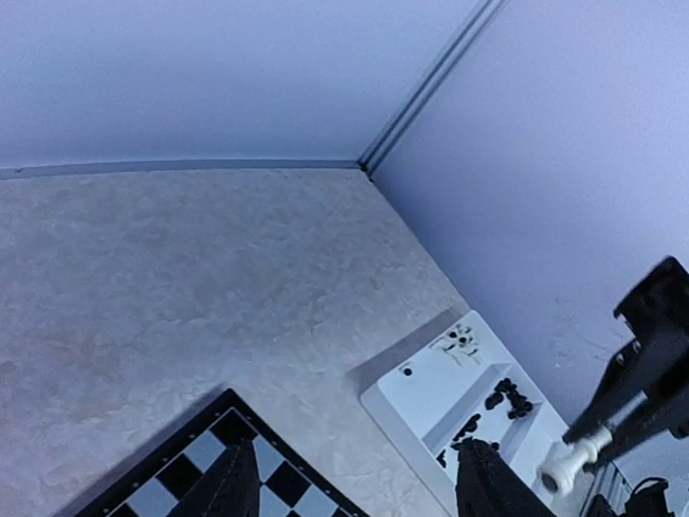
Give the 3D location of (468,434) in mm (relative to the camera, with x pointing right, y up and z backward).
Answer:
(153, -219, -489)

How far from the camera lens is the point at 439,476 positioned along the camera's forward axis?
0.396 meters

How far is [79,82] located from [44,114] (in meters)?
0.055

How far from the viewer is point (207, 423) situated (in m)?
0.325

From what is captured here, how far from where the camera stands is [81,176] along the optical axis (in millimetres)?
428

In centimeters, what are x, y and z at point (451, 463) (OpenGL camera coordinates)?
(12.2, -23.5, -44.5)

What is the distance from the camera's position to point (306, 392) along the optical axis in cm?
41.9

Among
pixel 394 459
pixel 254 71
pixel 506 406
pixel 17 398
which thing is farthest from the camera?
pixel 506 406

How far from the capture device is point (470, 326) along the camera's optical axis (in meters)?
0.628

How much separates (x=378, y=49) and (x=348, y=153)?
238mm

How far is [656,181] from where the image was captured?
0.532m

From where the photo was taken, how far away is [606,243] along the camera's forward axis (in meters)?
0.604

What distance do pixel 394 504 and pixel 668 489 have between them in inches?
14.46

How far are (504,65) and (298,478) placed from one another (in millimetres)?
693

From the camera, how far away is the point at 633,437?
157 mm

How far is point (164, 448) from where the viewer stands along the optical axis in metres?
0.290

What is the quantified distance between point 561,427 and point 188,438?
52.9 centimetres

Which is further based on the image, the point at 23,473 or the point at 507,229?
the point at 507,229

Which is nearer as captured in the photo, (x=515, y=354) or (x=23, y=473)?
(x=23, y=473)

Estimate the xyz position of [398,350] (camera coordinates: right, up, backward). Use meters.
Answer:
(0.068, -0.117, -0.535)

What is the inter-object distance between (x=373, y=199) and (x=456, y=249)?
0.181 m

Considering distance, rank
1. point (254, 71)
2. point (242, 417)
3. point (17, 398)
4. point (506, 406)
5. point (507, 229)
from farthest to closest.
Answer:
point (507, 229) > point (506, 406) > point (254, 71) > point (242, 417) > point (17, 398)

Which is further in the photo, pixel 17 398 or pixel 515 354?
pixel 515 354
